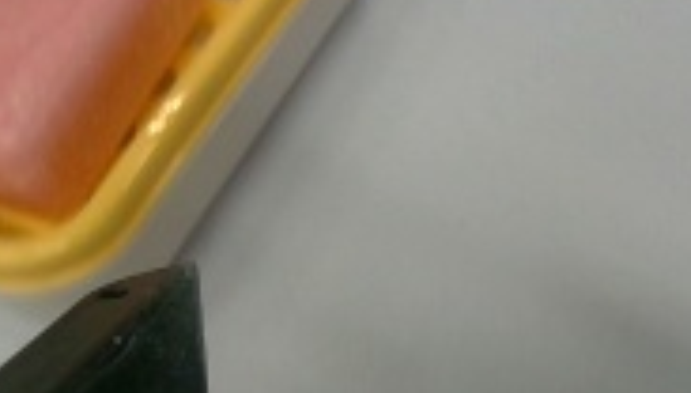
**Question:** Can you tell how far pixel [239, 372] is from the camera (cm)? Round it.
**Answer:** 18 cm.

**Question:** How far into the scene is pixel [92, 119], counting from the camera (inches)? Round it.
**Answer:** 7 in.

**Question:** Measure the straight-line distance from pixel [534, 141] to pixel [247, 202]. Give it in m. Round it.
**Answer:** 0.07 m.

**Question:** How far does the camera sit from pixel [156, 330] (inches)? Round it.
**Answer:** 3 in.

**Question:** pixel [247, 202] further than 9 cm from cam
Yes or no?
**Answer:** Yes.

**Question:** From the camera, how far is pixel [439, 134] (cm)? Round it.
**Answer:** 21 cm.

